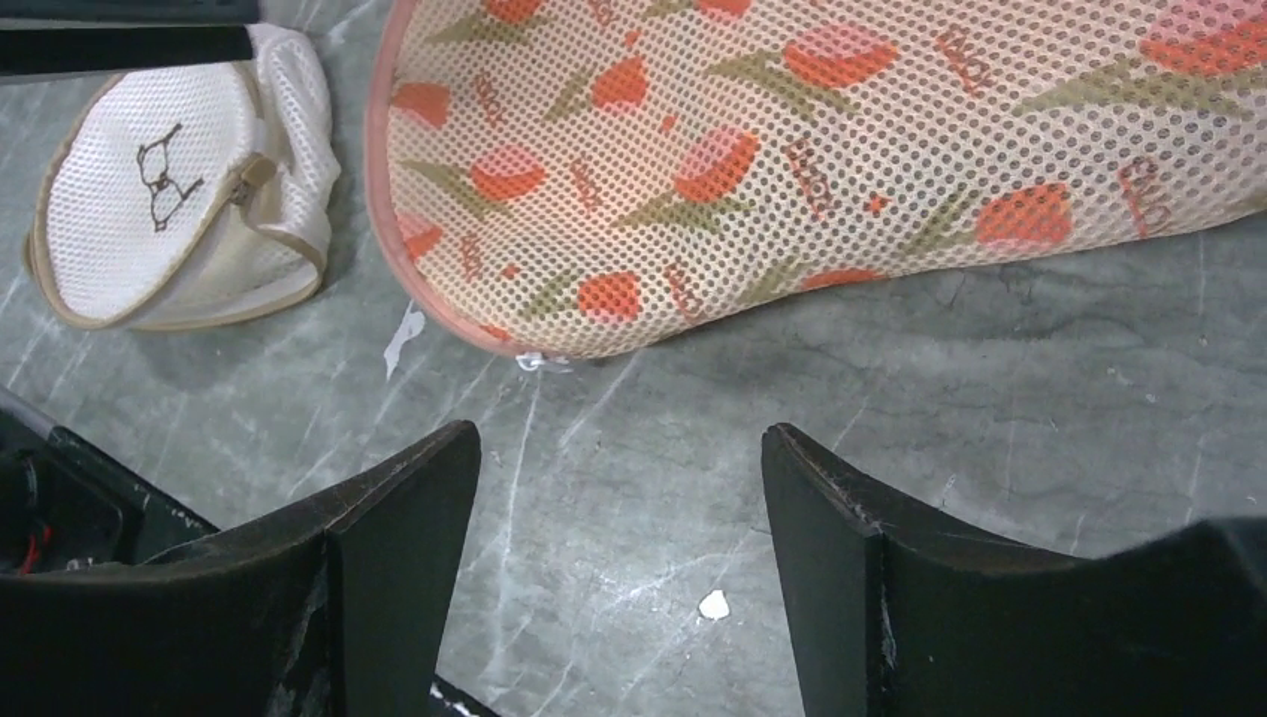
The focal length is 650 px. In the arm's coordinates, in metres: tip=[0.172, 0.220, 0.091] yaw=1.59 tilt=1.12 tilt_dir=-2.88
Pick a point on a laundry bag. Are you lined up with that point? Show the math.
Laundry bag: at (178, 242)
Going straight down, the gripper lands at: (734, 451)
Offset right in the picture ≈ -0.261 m
Offset up in the picture ≈ 0.102 m
Picture right, in the arm's axes = (cos(yaw), sin(yaw)) = (cos(1.59), sin(1.59)) = (-0.019, 1.000)
Picture up, in the arm's axes = (-sin(yaw), cos(yaw)) = (-1.000, -0.019)
Move = offset right × picture right + offset up × picture up = -0.261 × (-0.019, 1.000) + 0.102 × (-1.000, -0.019) = (-0.097, -0.263) m
New position = tip + move = (0.172, 0.220) + (-0.097, -0.263) = (0.075, -0.043) m
Length of the move = √((-0.097)² + (-0.263)²) = 0.280 m
Lined up (within 0.02 m)? 0.280 ≥ 0.02, so no
